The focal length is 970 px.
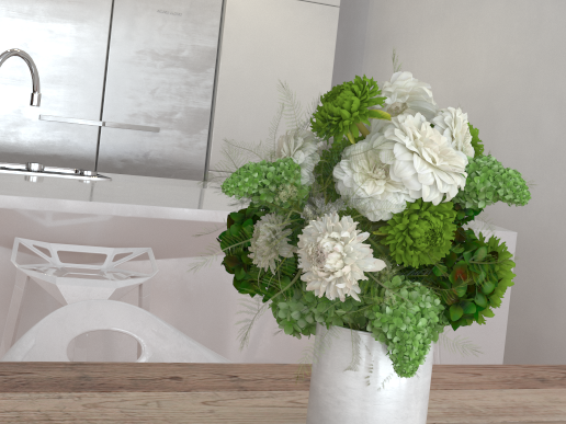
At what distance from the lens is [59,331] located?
1998mm

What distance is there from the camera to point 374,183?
0.97 m

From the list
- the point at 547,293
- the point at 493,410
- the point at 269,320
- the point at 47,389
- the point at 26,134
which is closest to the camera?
the point at 47,389

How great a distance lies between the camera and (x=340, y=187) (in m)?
0.98

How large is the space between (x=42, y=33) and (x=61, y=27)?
3.8 inches

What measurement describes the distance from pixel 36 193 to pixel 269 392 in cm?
147

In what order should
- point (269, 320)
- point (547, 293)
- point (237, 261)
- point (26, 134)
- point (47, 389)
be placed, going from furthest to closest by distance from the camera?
point (26, 134) → point (547, 293) → point (269, 320) → point (47, 389) → point (237, 261)

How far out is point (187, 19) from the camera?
4715mm

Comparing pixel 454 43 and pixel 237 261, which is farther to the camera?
pixel 454 43

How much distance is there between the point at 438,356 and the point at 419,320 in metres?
1.81

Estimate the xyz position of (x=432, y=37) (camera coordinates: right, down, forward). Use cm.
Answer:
(73, -85, 470)

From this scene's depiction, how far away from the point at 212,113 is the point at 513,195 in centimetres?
393

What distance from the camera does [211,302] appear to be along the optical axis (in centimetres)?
292

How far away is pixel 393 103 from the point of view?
41.8 inches

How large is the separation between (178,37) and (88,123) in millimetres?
623

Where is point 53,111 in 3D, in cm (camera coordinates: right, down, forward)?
(-107, -47, 450)

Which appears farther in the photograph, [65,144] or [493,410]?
[65,144]

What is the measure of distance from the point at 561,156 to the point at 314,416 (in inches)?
118

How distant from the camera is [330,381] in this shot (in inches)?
41.1

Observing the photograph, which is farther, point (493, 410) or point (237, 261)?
point (493, 410)

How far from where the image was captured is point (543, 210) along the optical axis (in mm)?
3908

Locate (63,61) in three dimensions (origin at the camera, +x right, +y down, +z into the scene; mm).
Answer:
(-1027, -701, 4487)

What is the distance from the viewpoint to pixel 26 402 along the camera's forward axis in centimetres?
122
